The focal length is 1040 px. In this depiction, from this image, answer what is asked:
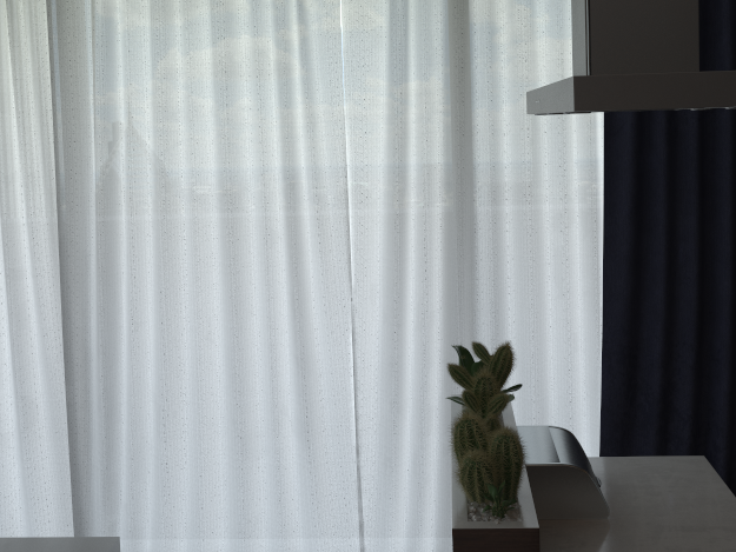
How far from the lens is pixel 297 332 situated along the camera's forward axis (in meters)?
3.89

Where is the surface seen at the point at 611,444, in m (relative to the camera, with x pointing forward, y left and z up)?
(3.85, -0.89, -0.61)

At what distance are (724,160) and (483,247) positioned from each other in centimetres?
91

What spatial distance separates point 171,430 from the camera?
13.1 feet

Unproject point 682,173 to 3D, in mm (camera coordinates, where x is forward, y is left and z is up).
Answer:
(3696, -1127, 367)

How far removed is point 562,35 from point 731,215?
0.88m

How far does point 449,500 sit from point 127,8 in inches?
86.1

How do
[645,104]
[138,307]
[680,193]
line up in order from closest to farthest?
[645,104]
[680,193]
[138,307]

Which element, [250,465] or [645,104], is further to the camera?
[250,465]

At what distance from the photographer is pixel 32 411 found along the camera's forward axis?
13.4 ft

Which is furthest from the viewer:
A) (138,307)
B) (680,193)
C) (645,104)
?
(138,307)

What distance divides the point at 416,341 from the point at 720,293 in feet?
3.65

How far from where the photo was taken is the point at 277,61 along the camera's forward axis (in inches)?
149

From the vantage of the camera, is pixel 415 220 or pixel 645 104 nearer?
pixel 645 104

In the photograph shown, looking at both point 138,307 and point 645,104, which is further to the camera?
point 138,307

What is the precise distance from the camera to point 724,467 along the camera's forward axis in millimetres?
3782

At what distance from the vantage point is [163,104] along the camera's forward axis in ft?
12.5

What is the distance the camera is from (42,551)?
331cm

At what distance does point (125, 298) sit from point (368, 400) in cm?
100

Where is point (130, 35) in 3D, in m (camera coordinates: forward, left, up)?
(3.81, 0.88, 0.89)

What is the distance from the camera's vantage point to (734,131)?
362 centimetres

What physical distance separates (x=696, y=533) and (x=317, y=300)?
68.8 inches

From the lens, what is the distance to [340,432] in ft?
13.1
